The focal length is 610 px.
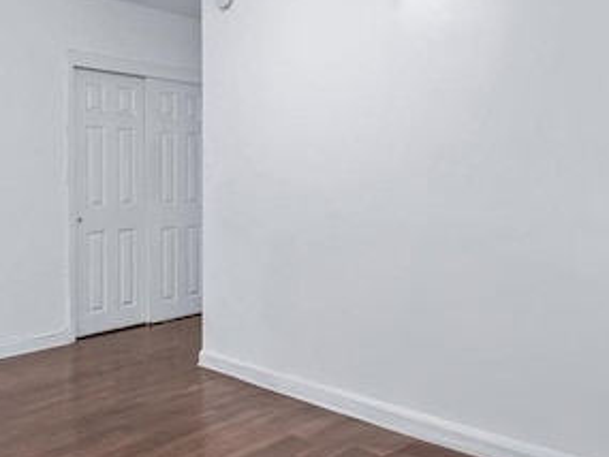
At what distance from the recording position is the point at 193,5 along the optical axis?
4.97m

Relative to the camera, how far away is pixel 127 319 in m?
5.13

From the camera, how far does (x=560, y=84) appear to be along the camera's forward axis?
228 centimetres

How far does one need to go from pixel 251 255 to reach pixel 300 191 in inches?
22.4

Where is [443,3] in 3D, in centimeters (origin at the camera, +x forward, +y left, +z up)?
(261, -62, 100)

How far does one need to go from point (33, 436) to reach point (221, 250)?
4.65 feet

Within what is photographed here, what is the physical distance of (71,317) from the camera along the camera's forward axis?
468 centimetres

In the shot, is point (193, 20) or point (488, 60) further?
point (193, 20)

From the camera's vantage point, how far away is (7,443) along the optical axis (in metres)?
2.95

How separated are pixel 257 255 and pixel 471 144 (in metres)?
1.55

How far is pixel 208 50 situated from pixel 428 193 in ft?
6.17

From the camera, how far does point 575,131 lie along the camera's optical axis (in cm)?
225

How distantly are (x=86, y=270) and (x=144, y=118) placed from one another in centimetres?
129

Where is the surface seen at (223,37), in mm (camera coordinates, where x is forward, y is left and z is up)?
(3741, 487, 1188)

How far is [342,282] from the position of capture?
3171 millimetres

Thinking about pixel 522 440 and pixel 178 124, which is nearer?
pixel 522 440

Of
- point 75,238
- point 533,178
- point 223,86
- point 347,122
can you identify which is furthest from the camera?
point 75,238

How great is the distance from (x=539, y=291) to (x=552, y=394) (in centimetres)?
40

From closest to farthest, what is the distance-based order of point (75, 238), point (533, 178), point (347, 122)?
point (533, 178) → point (347, 122) → point (75, 238)

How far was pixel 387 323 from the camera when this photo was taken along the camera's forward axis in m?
2.97

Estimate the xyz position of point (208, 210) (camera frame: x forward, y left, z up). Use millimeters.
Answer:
(3962, 600, 131)

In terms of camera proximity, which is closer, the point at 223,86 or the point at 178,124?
the point at 223,86

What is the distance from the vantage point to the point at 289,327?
3472 millimetres
